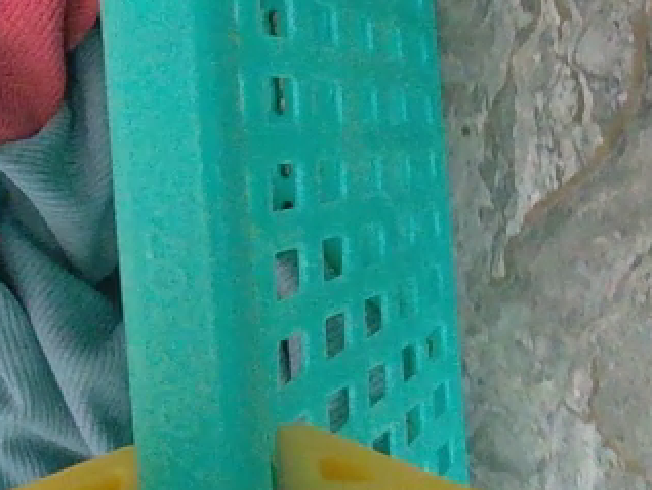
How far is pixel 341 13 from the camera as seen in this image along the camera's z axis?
0.115m

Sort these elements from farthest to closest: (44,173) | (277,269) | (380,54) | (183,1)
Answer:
1. (44,173)
2. (380,54)
3. (277,269)
4. (183,1)

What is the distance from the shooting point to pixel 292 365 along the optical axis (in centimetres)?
9.4

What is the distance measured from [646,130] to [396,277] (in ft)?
0.169

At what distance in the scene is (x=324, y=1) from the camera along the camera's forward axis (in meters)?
0.109

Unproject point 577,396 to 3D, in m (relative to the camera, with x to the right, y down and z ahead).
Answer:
(0.046, 0.028, 0.159)

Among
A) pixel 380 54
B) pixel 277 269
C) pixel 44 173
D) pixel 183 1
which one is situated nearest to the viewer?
pixel 183 1

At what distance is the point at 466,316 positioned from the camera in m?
0.170

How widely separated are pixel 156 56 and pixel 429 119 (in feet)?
0.308

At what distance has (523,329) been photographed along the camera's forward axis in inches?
6.43

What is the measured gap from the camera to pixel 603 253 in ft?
0.500

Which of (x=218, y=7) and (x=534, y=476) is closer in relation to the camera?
(x=218, y=7)

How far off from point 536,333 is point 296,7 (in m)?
0.090

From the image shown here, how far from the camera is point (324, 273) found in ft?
0.362

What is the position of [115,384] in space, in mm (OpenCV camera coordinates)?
(-43, 28, 160)

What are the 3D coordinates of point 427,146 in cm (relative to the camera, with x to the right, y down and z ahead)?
(1.9, -1.9, 15.3)

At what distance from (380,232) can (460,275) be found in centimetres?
4.7

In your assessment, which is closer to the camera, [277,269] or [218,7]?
[218,7]

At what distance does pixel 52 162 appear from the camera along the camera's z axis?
0.161 m

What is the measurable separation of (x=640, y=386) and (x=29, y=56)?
0.431 ft

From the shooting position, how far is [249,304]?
71 mm

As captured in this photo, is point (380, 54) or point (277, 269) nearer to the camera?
point (277, 269)

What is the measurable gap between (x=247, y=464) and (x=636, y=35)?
0.358 feet
